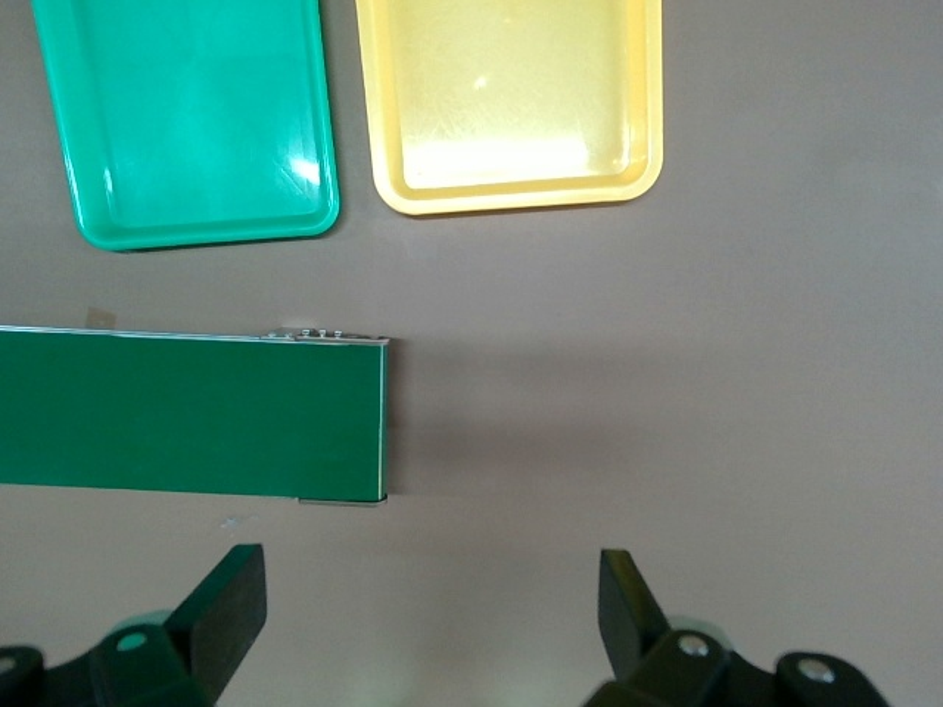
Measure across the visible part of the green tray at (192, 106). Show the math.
Actual size: about 24.8 cm
Opposite edges: (58, 127), (327, 105)
Size in the image = sqrt((327 - 58)^2 + (127 - 105)^2) = 270 px
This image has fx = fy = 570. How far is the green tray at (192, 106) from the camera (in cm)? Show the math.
Depth = focal length * actual size / size in the image = 570 * 24.8 / 270 = 52.4 cm
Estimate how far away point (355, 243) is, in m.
0.557
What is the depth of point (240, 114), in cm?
53.5
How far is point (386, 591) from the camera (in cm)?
62.8
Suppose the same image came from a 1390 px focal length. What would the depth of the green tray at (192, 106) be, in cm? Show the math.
Depth = focal length * actual size / size in the image = 1390 * 24.8 / 270 = 127.7 cm
